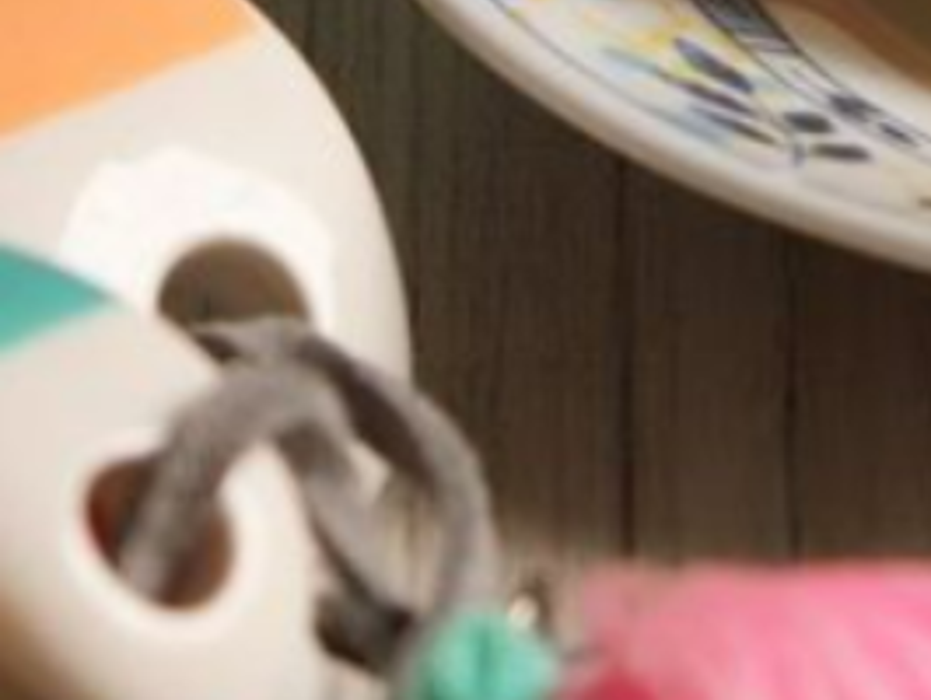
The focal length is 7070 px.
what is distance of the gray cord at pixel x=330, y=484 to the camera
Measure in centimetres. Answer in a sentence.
In camera coordinates, the gray cord at pixel x=330, y=484 has a depth of 35.2 centimetres.

